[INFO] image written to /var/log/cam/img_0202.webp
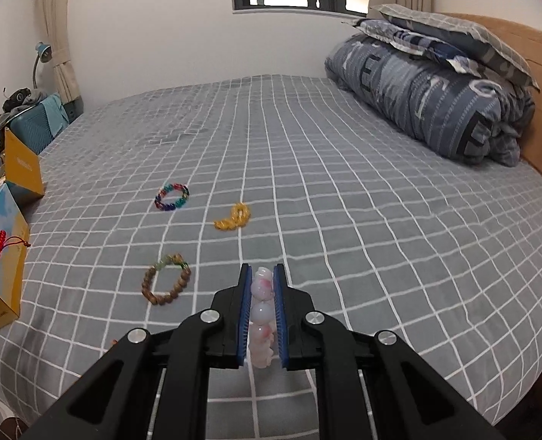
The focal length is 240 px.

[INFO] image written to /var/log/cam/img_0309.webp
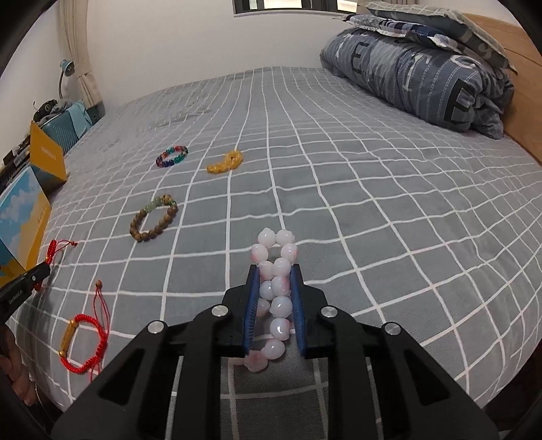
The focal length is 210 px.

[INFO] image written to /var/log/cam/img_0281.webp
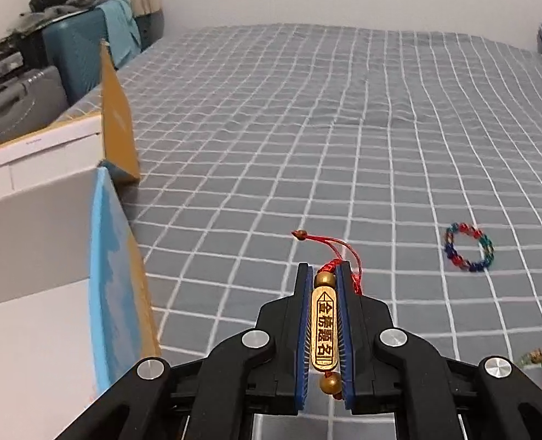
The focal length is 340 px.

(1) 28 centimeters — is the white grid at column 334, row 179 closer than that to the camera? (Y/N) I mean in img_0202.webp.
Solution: N
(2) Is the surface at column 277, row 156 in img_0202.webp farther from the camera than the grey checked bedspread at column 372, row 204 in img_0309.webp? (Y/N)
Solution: Y
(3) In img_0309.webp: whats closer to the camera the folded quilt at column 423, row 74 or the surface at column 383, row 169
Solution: surface at column 383, row 169
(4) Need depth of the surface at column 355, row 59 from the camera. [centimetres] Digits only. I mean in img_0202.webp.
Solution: 74.4
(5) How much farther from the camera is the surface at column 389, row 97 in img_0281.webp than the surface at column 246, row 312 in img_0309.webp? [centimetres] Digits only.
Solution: 58.8
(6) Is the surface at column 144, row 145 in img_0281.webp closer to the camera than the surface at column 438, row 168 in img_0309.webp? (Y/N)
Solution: N
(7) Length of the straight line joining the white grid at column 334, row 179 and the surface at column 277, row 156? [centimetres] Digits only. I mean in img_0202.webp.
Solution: 14.2
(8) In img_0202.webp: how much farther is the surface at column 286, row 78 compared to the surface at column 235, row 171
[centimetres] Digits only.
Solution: 58.2
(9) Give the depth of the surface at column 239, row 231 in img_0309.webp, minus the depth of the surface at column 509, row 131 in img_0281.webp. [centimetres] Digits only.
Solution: -35.0
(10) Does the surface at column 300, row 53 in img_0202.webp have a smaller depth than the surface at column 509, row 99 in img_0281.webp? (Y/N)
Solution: N
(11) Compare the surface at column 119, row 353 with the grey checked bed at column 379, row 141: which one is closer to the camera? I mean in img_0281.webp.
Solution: surface at column 119, row 353
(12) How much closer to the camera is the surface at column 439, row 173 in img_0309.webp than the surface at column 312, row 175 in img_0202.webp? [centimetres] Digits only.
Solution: 17.8
